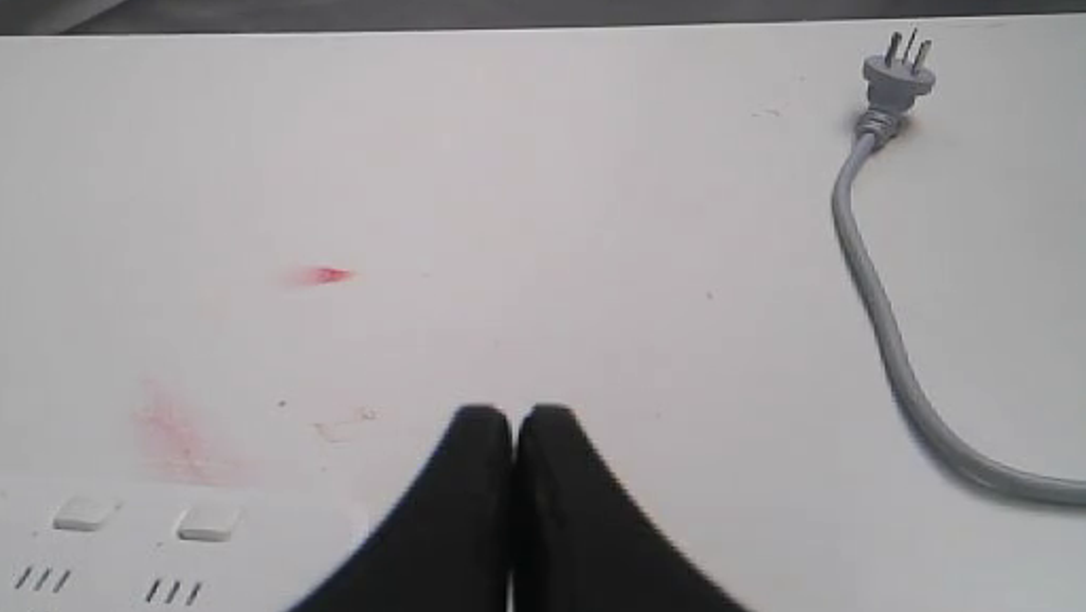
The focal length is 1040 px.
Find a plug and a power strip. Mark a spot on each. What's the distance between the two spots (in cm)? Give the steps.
Plug: at (898, 79), depth ~ 50.7 cm
Power strip: at (47, 602), depth ~ 30.4 cm
Difference across the image ~ 37.1 cm
Depth difference = 50.7 - 30.4 = 20.3 cm
Distance = sqrt(difference across the image**2 + depth difference**2) = sqrt(37.1**2 + 20.3**2) = 42.3 cm
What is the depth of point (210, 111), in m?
0.63
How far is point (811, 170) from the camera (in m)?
0.50
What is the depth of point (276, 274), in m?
0.47
